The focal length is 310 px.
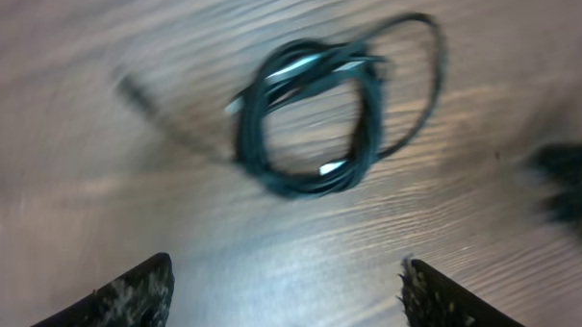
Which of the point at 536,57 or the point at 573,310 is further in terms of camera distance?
the point at 573,310

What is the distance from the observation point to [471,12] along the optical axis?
233 millimetres

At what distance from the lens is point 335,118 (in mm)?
231

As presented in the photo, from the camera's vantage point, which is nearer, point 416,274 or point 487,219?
point 416,274

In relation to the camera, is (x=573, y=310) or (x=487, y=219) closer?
(x=487, y=219)

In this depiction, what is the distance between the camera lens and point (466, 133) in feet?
0.84

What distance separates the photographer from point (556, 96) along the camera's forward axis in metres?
0.27

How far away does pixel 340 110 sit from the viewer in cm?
23.0

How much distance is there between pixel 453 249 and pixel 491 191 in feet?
0.20

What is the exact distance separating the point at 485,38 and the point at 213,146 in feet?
0.74

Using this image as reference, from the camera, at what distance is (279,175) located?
0.763 ft

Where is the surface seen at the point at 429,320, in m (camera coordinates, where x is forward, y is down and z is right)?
(0.080, 0.041, 0.036)

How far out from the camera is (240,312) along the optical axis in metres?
0.25

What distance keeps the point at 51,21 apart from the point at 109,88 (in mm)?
47

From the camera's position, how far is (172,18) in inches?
7.72

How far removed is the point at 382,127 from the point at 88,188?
213mm

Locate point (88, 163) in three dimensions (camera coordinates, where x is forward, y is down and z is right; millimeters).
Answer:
(205, 0, -133)

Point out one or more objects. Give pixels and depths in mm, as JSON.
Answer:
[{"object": "coil", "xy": [310, 123], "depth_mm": 228}]
